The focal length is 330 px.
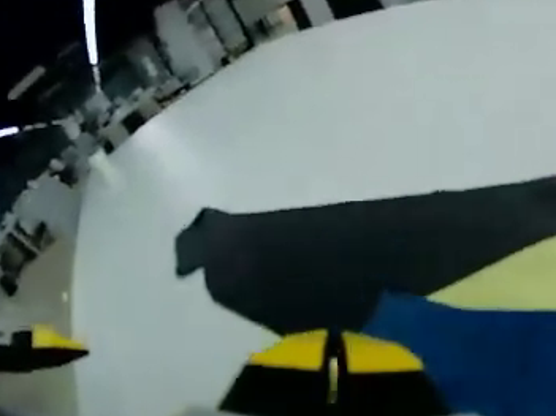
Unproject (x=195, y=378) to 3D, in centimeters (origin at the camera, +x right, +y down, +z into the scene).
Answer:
(-6.7, 13.2, 22.9)

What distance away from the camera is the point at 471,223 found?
0.677ft

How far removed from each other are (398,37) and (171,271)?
25.54 inches

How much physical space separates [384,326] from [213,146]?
521 millimetres

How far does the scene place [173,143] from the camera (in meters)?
0.842

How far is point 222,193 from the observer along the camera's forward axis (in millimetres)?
449

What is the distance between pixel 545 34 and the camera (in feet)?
1.119

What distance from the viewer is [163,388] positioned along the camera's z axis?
23.7cm

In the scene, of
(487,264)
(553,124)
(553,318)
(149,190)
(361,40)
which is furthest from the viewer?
(361,40)

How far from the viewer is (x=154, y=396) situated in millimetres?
236

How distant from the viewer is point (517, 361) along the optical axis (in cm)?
11.9

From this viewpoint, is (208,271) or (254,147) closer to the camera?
(208,271)

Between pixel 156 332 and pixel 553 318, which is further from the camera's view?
pixel 156 332

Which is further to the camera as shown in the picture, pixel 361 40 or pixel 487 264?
pixel 361 40

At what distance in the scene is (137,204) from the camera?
0.615 metres

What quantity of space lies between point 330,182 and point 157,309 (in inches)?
8.81

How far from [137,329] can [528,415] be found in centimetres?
33.8

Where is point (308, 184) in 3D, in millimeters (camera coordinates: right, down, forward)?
(32, -25, 355)

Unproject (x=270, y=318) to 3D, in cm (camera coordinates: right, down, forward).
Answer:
(-0.7, 8.3, 24.0)

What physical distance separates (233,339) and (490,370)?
0.585 feet

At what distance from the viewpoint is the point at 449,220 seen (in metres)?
0.219

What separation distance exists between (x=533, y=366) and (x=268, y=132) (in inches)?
19.50

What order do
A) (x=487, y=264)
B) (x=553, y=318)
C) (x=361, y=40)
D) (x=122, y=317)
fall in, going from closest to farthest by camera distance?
(x=553, y=318) → (x=487, y=264) → (x=122, y=317) → (x=361, y=40)
